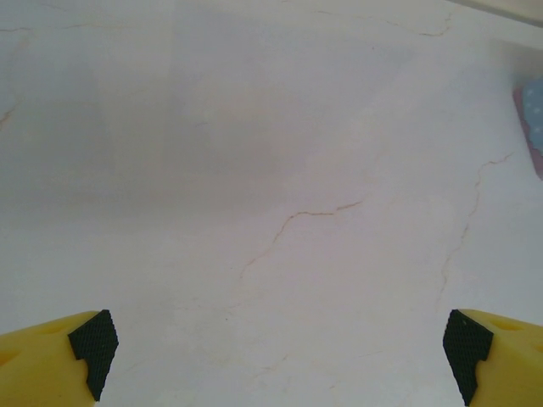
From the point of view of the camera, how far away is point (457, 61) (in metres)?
0.403

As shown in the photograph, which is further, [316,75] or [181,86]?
[316,75]

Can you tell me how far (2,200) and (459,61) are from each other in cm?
47.6

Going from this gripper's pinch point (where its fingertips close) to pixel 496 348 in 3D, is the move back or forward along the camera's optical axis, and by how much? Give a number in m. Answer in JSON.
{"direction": "back", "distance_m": 0.021}

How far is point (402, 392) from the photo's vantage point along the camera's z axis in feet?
0.842

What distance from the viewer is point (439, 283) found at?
0.298 m

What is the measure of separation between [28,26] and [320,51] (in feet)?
0.801

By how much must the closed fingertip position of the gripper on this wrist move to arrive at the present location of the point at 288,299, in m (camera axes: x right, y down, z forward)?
(0.011, 0.037, 0.155)

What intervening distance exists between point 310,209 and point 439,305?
0.144 m

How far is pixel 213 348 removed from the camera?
0.221m

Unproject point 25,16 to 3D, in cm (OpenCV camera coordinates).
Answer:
(-18.1, -13.7, 24.3)

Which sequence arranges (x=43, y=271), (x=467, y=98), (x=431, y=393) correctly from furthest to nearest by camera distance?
(x=467, y=98) > (x=431, y=393) > (x=43, y=271)

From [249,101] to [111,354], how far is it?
233 mm

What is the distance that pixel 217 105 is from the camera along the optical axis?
0.900 ft

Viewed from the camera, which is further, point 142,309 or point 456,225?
point 456,225

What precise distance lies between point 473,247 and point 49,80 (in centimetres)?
39.0

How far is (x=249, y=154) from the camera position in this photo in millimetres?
271

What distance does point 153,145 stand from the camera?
0.247 meters

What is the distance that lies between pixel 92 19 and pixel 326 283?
27.7 cm

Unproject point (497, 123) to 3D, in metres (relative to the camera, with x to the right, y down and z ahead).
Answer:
(0.269, -0.095, 0.394)

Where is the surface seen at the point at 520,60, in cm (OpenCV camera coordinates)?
(33.9, -19.4, 45.0)

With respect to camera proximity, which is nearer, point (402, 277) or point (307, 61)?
point (402, 277)

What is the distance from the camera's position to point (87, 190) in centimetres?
22.3

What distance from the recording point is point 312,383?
0.236 meters

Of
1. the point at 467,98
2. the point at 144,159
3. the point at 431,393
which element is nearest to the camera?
the point at 144,159

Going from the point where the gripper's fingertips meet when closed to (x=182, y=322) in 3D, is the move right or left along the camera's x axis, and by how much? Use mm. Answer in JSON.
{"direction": "left", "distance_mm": 60}

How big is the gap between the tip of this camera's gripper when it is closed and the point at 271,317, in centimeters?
15.4
